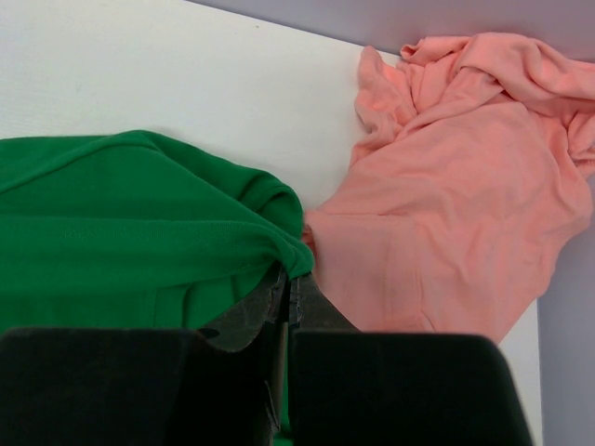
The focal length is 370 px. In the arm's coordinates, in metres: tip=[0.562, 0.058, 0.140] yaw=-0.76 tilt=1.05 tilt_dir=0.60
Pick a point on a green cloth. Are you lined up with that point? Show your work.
Green cloth: pixel (131, 228)
Spot straight below the gripper: (241, 268)
Error right in the picture ≈ -0.068 m
Error up in the picture ≈ 0.021 m
Picture right, in the arm's axes = (cos(yaw), sin(yaw)) = (cos(-0.76), sin(-0.76)) = (0.725, -0.689)
Picture up, in the arm's axes = (-sin(yaw), cos(yaw)) = (0.689, 0.725)
Move = error right · picture right + error up · picture up = -0.068 · (0.725, -0.689) + 0.021 · (0.689, 0.725) = (-0.035, 0.062) m
New position = tip + move = (0.562, 0.058) + (-0.035, 0.062) = (0.527, 0.120) m
Length of the move = √((-0.035)² + 0.062²) = 0.071 m
Lined up (within 0.02 m)? 0.071 ≥ 0.02, so no
